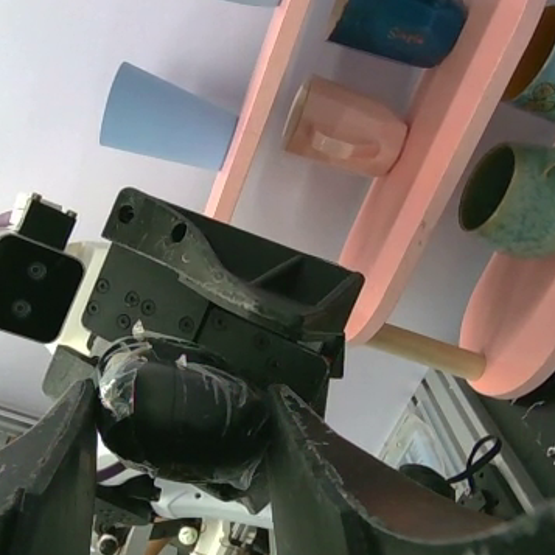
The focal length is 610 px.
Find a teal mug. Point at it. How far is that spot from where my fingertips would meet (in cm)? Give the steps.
Where the fingertips would meet: pixel (185, 390), depth ≈ 14.9 cm
Teal mug: pixel (526, 202), depth ≈ 54.1 cm
Ahead = object depth − fingertip depth = 54.1 − 14.9 = 39.2 cm
Right of the fingertips ≈ 30.0 cm
Down from the fingertips ≈ -11.6 cm
Total distance = √(ahead² + right² + down²) = √(39.2² + 30.0² + (-11.6)²) = 50.7 cm
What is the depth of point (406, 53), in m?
0.566
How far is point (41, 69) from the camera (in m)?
0.677
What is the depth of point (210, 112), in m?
0.613
